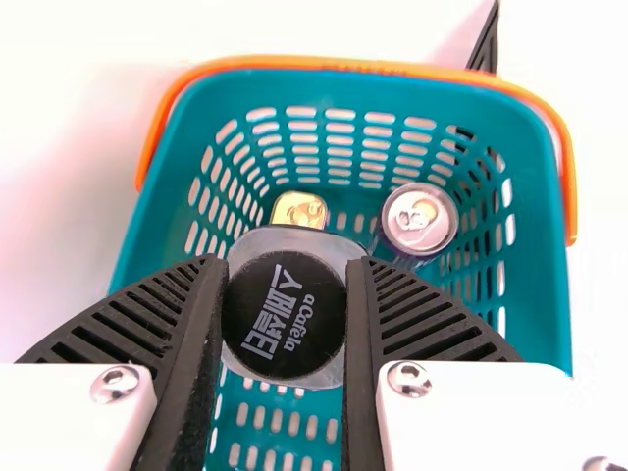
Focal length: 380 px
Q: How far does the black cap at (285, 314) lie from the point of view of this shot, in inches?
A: I'd estimate 4.4 inches.
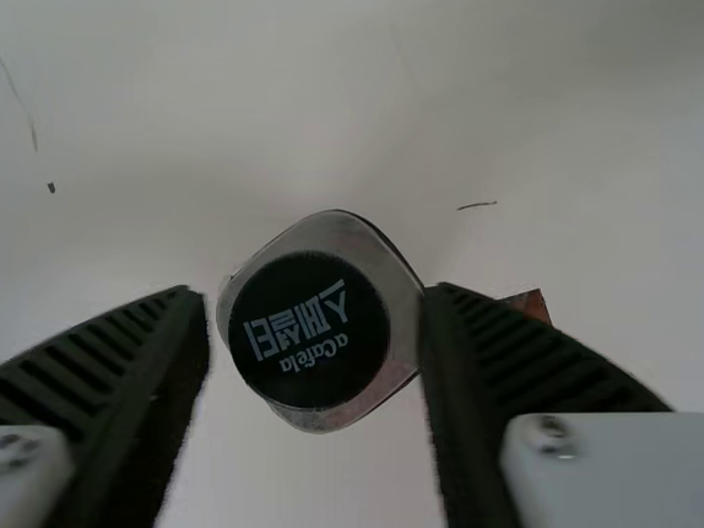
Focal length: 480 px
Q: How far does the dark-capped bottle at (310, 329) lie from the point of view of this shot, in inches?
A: I'd estimate 4.5 inches.
